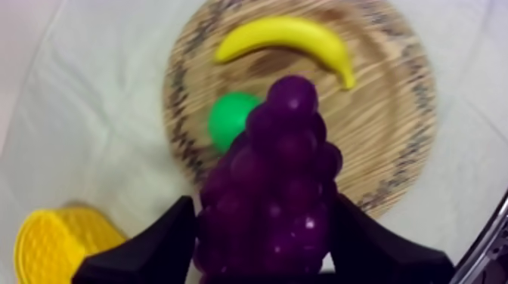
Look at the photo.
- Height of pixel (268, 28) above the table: 0.04 m.
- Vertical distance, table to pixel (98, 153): 0.00 m.
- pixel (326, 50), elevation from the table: 0.03 m.
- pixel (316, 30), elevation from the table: 0.04 m.
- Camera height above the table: 0.34 m.
